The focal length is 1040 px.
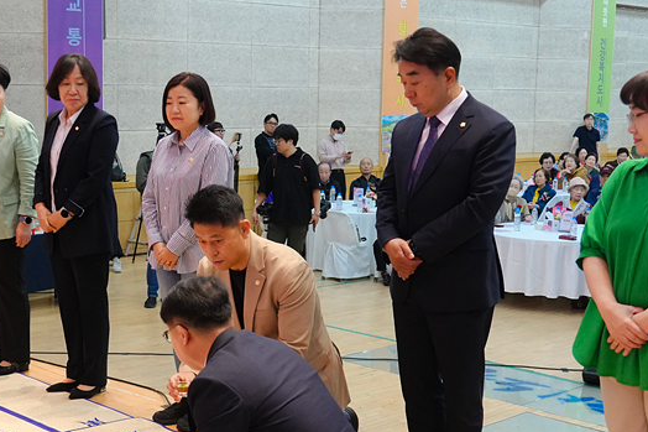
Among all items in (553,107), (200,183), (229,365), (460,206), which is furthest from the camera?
(553,107)

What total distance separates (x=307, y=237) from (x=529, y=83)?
7434 mm

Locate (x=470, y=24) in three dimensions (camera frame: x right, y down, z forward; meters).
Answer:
(2.06, -2.70, 15.09)

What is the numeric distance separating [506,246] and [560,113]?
8.65 m

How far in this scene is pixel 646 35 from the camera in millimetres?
18450

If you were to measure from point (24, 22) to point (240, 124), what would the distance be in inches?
127

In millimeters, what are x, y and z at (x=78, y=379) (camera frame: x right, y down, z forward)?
(-1106, 734, 4604)

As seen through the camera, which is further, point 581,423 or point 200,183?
point 581,423

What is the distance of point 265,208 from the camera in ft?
28.4

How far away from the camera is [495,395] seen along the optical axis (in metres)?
5.58

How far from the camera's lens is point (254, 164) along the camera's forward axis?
12.3 metres

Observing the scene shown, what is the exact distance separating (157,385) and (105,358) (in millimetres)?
964

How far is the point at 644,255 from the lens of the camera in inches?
105

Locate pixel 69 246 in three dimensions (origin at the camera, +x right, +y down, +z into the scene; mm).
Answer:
(-1126, 136, 4560)

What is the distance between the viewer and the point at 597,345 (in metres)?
2.78

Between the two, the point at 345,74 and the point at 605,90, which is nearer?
the point at 345,74

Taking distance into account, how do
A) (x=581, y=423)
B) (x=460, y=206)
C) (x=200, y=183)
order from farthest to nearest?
(x=581, y=423)
(x=200, y=183)
(x=460, y=206)

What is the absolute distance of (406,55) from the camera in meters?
3.28

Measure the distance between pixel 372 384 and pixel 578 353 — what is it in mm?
2916

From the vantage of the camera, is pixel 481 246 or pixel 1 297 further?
pixel 1 297

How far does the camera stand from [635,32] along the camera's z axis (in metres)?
18.2

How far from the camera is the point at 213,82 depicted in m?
11.8

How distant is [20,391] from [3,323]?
1.53 feet
